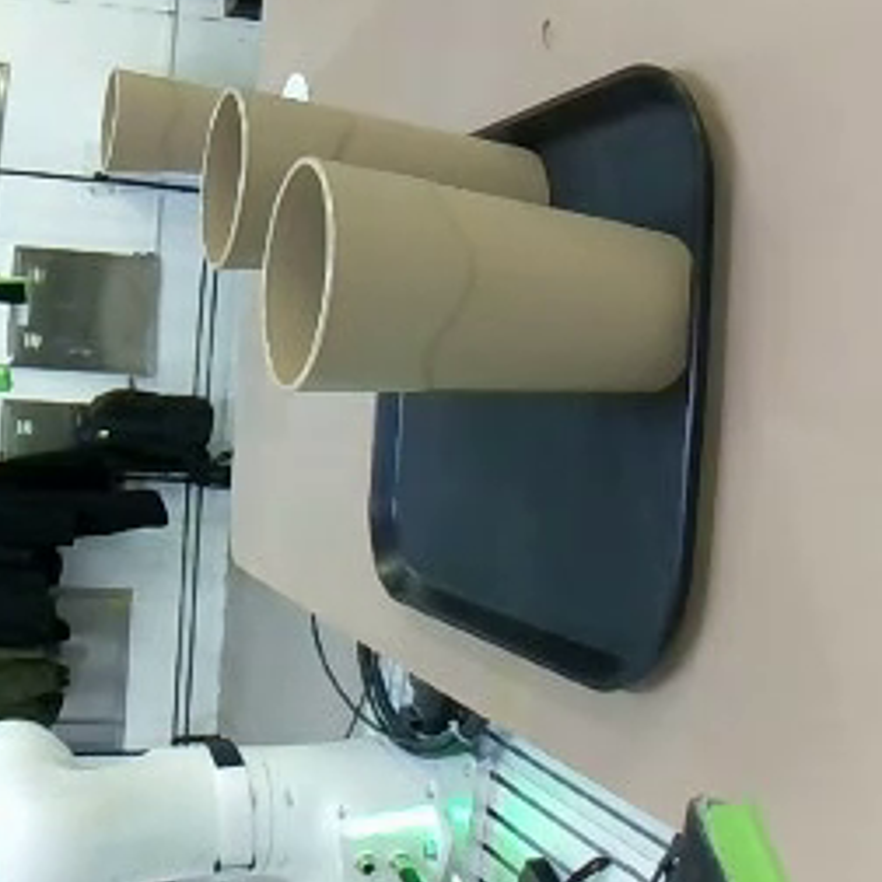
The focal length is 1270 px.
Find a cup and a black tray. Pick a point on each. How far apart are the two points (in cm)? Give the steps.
Cup: pixel (407, 285), depth ≈ 43.2 cm
Black tray: pixel (530, 512), depth ≈ 61.5 cm
Offset in the image plane ≈ 11.2 cm
Depth offset = 61.5 − 43.2 = 18.3 cm
Total distance = √(offset in the image plane² + depth offset²) = √(11.2² + 18.3²) = 21.5 cm
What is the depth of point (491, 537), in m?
0.654
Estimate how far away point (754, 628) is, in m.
0.442
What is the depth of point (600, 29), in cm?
56.0
